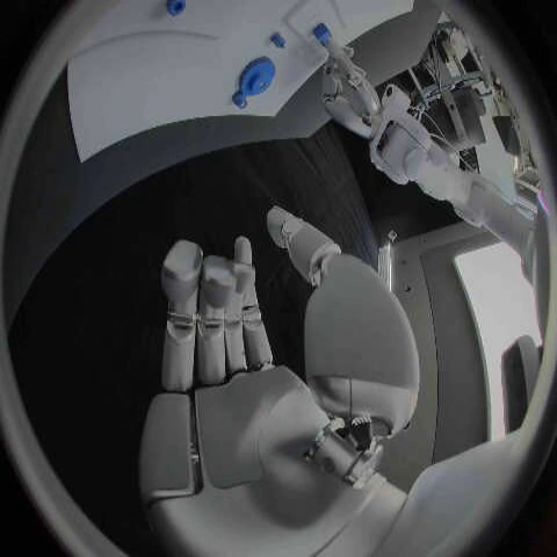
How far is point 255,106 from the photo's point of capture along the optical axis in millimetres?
239

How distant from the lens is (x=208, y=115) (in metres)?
0.189

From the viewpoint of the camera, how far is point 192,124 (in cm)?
18.4

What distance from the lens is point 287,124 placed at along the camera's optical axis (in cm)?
41.8

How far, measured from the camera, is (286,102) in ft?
0.948

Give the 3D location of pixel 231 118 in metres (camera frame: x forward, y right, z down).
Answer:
(0.237, -0.084, -0.249)

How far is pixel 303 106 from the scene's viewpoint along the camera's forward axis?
0.349 metres

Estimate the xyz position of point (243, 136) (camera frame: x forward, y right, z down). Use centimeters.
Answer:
(33.0, -7.9, -28.8)

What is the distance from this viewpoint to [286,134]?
49.0 centimetres

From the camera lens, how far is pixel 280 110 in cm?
31.2

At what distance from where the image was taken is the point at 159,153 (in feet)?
0.594
